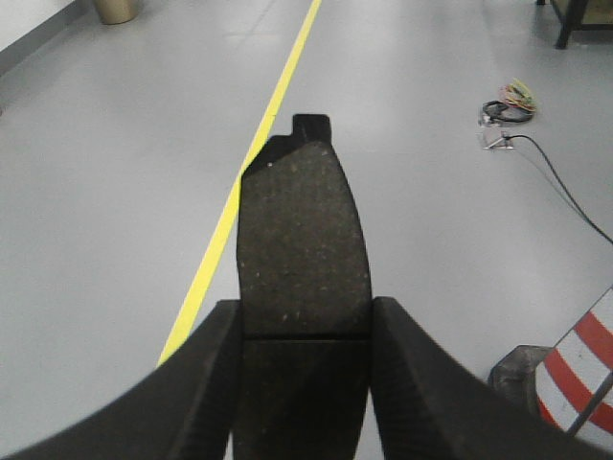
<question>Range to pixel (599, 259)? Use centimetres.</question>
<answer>139.7</answer>
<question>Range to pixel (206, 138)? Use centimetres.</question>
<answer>202.6</answer>
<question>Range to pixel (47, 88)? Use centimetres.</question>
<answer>253.4</answer>
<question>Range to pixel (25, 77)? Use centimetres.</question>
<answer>267.7</answer>
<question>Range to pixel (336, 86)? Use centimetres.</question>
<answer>228.1</answer>
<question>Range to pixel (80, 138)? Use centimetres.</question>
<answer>212.1</answer>
